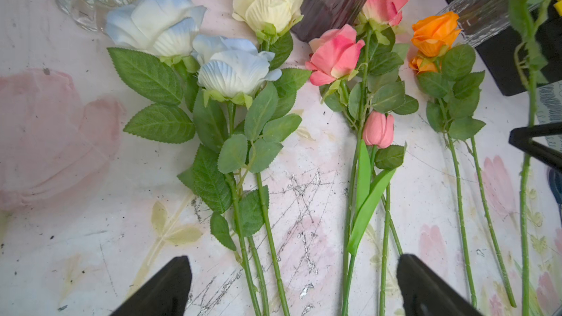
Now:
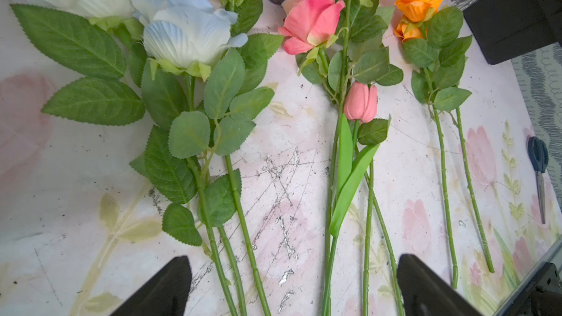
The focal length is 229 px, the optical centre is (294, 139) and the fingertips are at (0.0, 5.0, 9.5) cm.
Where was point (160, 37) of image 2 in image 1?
[214, 72]
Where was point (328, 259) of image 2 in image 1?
[346, 276]
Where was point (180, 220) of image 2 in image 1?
[220, 226]
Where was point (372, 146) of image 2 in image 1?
[389, 170]
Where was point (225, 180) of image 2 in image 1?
[255, 195]
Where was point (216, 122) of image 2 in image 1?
[252, 143]
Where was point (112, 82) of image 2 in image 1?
[172, 107]
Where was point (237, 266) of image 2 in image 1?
[263, 276]
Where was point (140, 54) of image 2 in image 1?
[192, 85]
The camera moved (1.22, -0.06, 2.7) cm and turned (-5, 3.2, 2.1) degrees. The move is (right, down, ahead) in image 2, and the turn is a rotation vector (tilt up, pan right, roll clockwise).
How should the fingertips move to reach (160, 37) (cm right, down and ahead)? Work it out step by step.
Match in image 1: (214, 72)
Lens distortion: small
With the camera's turn undone = (214, 72) rotated by (5, -3.2, -2.1) degrees = (194, 51)
Shift in x = 194 - 160 = 34 px
Pixels from centre = 194 - 294 = -100 px
Depth = (focal length * move right - pixels from centre * move ahead) / shift = (229 * 1.22 - (-100) * 2.7) / 34 = (279.38 - (-270)) / 34 = 549.38 / 34 = 16.2 cm
Right of the camera ~ -9.5 cm
Down from the camera ~ -6.7 cm
Offset = (right, down, depth) - fingertips = (-9.5, -6.7, 16.2) - (0.0, 5.0, 9.5) = (-9.5, -11.7, 6.7) cm
Between the fingers? no
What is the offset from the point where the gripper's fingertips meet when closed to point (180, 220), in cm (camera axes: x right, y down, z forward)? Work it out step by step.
Match in image 1: (220, 226)
Lens distortion: small
With the camera's turn undone = (220, 226) rotated by (5, -3.2, -2.1) degrees = (211, 208)
Shift in x = 211 - 180 = 31 px
Pixels from centre = 211 - 294 = -83 px
Depth = (focal length * move right - pixels from centre * move ahead) / shift = (229 * 1.22 - (-83) * 2.7) / 31 = (279.38 - (-224.1)) / 31 = 503.48 / 31 = 16.2 cm
Right of the camera ~ -8.1 cm
Down from the camera ~ 5.3 cm
Offset = (right, down, depth) - fingertips = (-8.1, 5.3, 16.2) - (0.0, 5.0, 9.5) = (-8.1, 0.3, 6.7) cm
Between the fingers? no
